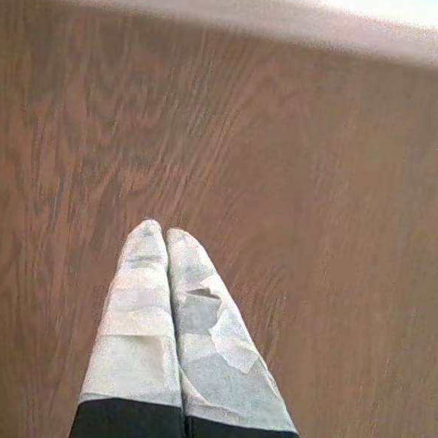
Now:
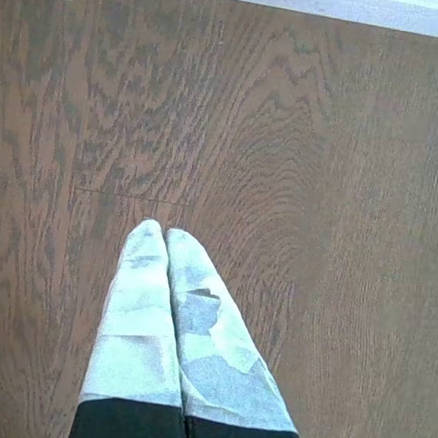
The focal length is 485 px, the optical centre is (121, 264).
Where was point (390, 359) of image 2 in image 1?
[379, 366]
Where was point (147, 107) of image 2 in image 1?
[142, 126]
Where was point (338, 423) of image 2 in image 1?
[330, 430]
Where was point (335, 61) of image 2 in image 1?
[319, 83]
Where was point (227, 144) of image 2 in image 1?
[219, 161]
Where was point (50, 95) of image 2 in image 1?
[51, 115]
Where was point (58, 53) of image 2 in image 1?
[58, 76]
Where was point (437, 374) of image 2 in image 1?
[426, 382]
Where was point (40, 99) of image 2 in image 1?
[41, 119]
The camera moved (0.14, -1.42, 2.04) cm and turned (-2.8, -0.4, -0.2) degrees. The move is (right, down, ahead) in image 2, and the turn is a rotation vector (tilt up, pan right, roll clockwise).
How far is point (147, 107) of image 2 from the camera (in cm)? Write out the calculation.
Same point in image 1: (142, 126)
Lens distortion: small
Corrected for the turn = (142, 126) rotated by (2.8, 0.4, 0.2) degrees = (146, 100)
Parallax in y = 100 - 107 = -7 px, too small to triangulate
Estimated depth ≈ 50.8 cm
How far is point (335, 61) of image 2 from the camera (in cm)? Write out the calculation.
Same point in image 1: (319, 83)
Lens distortion: small
Corrected for the turn = (319, 83) rotated by (2.8, 0.4, 0.2) degrees = (328, 56)
Parallax in x = 328 - 335 = -7 px, too small to triangulate
Estimated depth ≈ 50.5 cm
